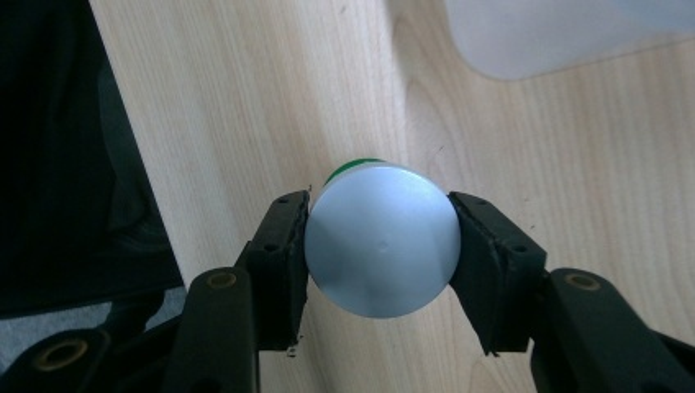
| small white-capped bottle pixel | [379, 239] |
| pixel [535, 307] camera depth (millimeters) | 72 |
